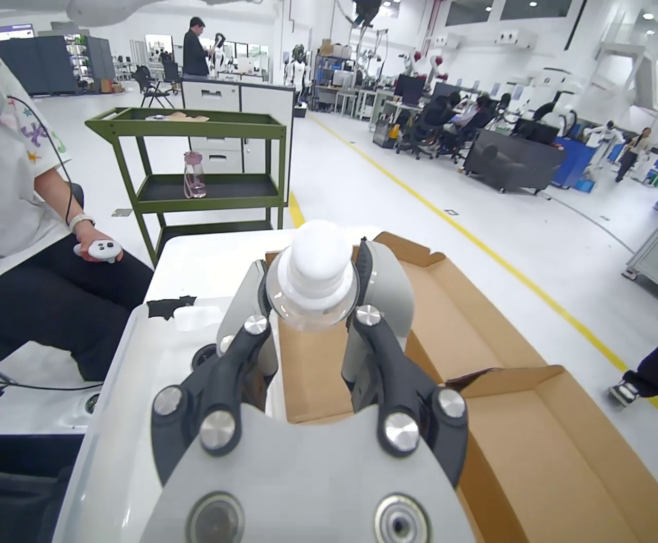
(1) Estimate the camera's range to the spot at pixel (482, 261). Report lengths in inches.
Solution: 64.5
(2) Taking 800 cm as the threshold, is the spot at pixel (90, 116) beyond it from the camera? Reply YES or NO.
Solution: NO
